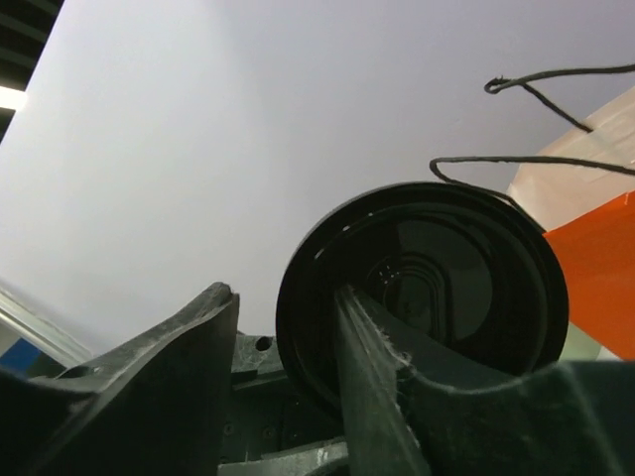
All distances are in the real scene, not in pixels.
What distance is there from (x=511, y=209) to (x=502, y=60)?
630mm

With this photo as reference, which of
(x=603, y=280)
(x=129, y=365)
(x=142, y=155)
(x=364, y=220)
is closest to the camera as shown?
(x=129, y=365)

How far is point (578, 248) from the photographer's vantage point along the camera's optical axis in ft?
0.913

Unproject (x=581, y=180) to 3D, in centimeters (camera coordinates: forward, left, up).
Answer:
(34.0, -20.2, 4.4)

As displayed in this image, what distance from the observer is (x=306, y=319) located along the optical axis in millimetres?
140

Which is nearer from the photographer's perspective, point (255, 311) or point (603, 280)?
point (603, 280)

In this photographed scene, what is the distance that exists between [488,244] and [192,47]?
0.672m

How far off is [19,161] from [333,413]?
2.685 ft

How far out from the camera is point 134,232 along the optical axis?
743 millimetres

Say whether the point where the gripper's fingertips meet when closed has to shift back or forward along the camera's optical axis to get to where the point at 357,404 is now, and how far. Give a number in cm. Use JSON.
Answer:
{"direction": "back", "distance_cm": 5.4}

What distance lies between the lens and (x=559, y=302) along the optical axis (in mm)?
136

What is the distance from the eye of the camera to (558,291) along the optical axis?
0.135 m

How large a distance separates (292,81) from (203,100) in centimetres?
14.8

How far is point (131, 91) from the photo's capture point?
27.48 inches

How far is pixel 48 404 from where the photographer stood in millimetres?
39

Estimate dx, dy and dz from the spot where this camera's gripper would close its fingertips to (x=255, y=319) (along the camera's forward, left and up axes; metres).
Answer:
(0.610, 0.099, -0.127)

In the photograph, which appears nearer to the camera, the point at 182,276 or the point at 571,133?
the point at 571,133

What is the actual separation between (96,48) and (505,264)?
0.766 m

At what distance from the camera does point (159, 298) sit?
2.512 ft

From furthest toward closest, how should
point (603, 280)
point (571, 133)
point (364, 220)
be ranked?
point (571, 133) → point (603, 280) → point (364, 220)

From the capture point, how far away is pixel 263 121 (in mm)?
697

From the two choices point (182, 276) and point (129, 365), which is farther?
point (182, 276)

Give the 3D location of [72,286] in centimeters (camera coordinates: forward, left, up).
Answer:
(77.2, 45.6, -9.0)

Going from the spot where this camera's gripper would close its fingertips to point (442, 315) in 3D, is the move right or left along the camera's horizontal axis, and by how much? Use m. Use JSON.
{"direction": "right", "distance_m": 0.054}

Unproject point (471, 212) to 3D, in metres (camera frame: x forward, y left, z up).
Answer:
(0.135, -0.047, 0.008)

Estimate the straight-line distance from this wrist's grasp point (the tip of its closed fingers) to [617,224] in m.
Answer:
0.208

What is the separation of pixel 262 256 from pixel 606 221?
55.3 cm
